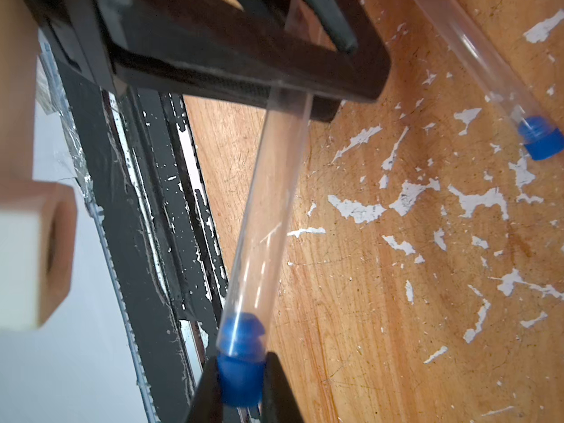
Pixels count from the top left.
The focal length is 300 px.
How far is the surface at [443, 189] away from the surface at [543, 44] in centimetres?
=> About 8.9 cm.
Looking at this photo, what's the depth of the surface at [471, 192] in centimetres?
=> About 20.9 cm.
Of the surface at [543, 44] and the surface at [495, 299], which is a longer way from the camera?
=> The surface at [495, 299].
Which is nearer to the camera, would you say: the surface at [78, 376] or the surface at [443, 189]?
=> The surface at [443, 189].
